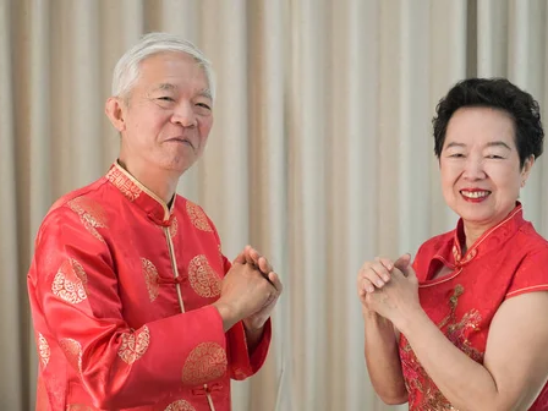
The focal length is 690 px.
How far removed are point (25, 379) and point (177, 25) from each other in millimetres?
1561

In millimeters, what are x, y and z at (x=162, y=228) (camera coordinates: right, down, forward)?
(-268, 54, 1659)

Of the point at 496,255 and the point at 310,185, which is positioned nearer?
the point at 496,255

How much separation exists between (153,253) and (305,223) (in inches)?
54.7

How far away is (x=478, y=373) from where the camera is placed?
1439 millimetres

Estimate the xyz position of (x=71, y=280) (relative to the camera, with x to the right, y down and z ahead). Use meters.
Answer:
(-0.40, 0.15, 1.39)

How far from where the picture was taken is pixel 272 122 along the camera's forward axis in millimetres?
2885

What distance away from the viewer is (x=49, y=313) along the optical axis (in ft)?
4.61

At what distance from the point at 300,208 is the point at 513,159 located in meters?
1.45

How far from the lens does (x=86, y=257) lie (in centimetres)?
143

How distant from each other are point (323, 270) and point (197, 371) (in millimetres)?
1564

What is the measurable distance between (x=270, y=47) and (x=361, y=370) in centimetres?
142

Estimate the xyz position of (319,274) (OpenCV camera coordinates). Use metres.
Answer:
(0.20, 0.30, 2.94)

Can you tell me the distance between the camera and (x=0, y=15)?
271cm

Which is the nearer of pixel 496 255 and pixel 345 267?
pixel 496 255

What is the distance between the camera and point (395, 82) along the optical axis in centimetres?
296

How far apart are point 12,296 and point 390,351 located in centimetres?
165

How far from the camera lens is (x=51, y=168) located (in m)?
2.83

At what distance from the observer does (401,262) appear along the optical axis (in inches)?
63.3

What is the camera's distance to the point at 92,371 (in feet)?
4.42

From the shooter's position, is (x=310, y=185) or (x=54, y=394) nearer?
(x=54, y=394)
